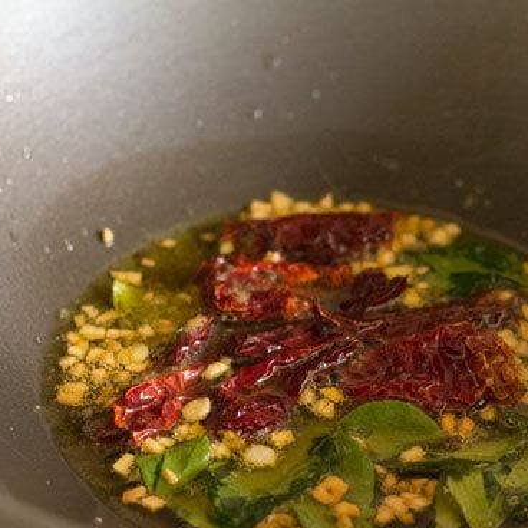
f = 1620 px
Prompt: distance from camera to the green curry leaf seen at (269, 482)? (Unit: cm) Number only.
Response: 33.3

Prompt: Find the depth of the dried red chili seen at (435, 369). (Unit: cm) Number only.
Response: 35.4

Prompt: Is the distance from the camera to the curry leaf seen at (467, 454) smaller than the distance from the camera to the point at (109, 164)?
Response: Yes

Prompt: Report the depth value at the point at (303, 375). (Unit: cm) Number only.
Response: 35.4

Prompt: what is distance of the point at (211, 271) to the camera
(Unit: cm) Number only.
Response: 38.0

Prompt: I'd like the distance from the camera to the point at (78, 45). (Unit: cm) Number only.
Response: 37.9

